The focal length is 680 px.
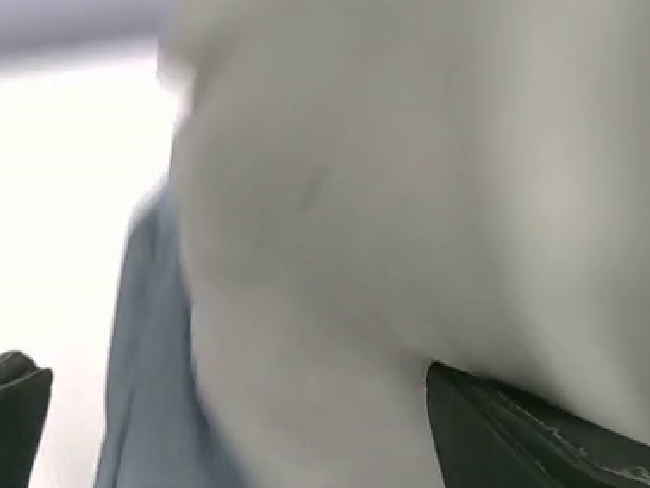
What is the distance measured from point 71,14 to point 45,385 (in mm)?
625

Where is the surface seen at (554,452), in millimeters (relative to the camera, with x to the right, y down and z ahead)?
(31, 28, 91)

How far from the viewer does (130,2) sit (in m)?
0.690

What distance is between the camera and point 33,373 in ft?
0.430

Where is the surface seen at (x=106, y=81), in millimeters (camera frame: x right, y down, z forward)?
(-210, -155, 628)

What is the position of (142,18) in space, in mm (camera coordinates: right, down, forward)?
(-196, -243, 711)

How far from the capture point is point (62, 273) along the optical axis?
1.682 feet

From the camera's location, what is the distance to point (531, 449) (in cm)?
9.8

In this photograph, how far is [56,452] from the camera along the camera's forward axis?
439 millimetres

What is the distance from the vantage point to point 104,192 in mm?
562

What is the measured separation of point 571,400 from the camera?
0.118m

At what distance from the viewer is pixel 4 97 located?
1.936ft

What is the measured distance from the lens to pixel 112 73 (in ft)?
2.088
